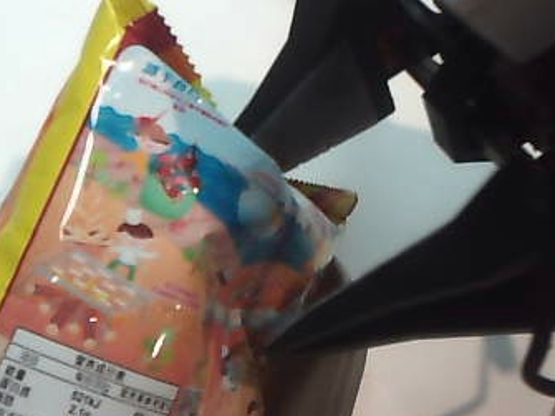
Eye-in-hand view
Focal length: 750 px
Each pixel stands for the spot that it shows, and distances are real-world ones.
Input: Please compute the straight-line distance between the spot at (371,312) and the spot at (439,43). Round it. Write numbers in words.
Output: Eight centimetres
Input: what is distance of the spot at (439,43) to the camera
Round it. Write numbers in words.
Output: Twenty-two centimetres
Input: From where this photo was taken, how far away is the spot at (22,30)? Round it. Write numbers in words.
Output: Thirty-three centimetres
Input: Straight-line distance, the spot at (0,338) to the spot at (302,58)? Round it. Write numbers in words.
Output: Twelve centimetres
